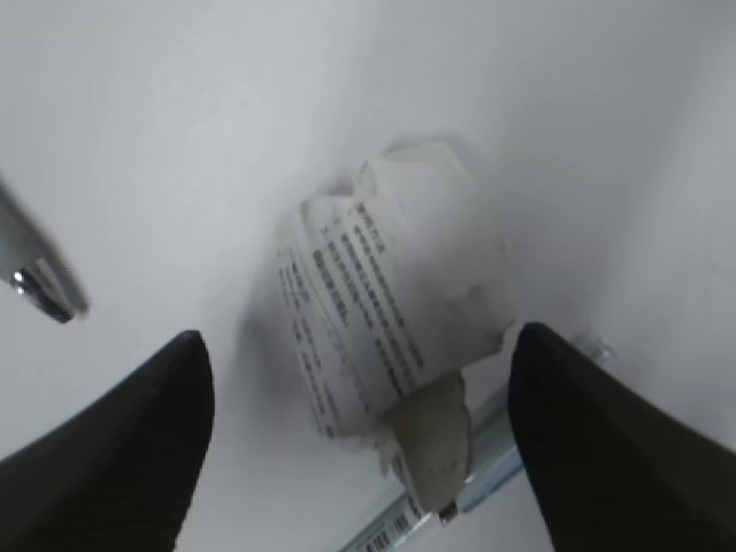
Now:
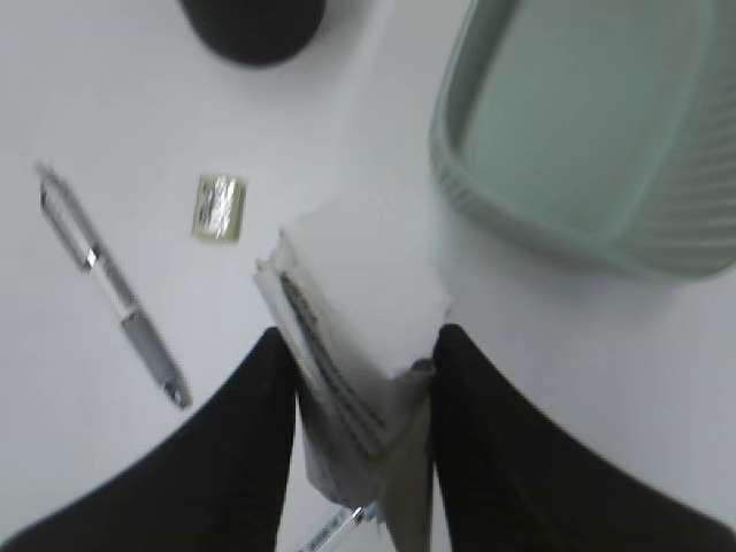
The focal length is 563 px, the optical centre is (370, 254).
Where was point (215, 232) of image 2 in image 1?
out of view
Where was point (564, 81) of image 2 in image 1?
out of view
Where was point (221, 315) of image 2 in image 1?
[120, 125]
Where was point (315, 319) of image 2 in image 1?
moved
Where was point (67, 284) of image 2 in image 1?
out of view
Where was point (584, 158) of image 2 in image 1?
out of view
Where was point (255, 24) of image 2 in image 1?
out of view
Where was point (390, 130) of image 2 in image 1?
out of view
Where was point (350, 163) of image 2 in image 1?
out of view
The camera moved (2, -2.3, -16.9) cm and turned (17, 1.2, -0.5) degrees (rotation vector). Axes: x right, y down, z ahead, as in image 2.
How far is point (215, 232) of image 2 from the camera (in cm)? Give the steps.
In image 1: out of view, so can't triangulate
Depth by eye ≈ 30.2 cm
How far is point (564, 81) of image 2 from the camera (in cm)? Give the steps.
In image 1: out of view, so can't triangulate
Depth by eye ≈ 31.4 cm
